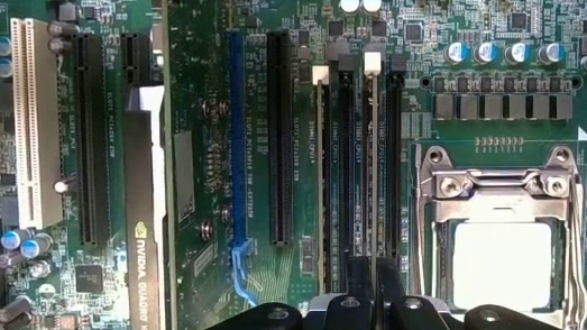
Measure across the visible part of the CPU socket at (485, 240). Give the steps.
Actual span ≈ 7.3 cm
Edge pixels: (415, 241), (581, 239)
Apparent span = √((581 − 415)² + (241 − 239)²) = 166 px
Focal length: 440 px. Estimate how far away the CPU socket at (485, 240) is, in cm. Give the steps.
Distance from the camera = focal length × actual span / apparent span = 440 × 7.3 / 166 = 19.3 cm
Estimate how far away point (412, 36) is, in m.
0.191
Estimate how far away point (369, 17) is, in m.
0.190
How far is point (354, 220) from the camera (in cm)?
19.2
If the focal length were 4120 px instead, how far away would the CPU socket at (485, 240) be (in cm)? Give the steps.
Distance from the camera = focal length × actual span / apparent span = 4120 × 7.3 / 166 = 181.2 cm
